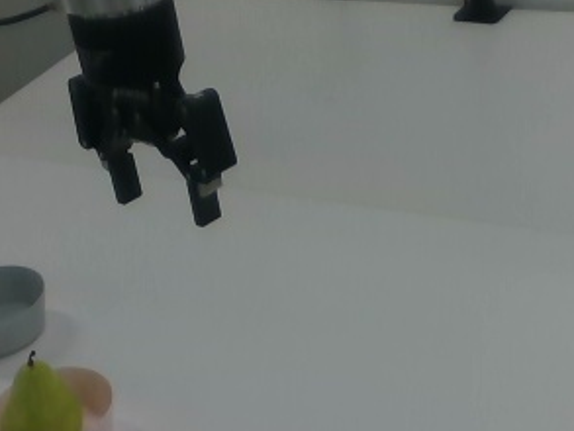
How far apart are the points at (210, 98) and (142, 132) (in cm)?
7.1
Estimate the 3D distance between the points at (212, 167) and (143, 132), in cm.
6.2
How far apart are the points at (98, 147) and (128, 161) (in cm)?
2.6
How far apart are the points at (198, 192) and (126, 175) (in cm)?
9.3
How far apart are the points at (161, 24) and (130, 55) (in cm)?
3.1
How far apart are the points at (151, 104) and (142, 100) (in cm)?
1.1
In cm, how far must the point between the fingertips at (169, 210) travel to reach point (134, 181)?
4.6
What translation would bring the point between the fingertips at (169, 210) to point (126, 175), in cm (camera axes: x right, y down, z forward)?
-3.6, -2.8, 1.8
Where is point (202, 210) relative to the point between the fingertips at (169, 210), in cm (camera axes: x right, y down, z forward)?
3.0, 0.2, -4.2
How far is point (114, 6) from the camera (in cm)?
79.8
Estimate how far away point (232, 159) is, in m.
0.85
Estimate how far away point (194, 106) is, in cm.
82.3
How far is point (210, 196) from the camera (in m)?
0.87
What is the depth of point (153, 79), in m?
0.83
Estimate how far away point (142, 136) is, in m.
0.88
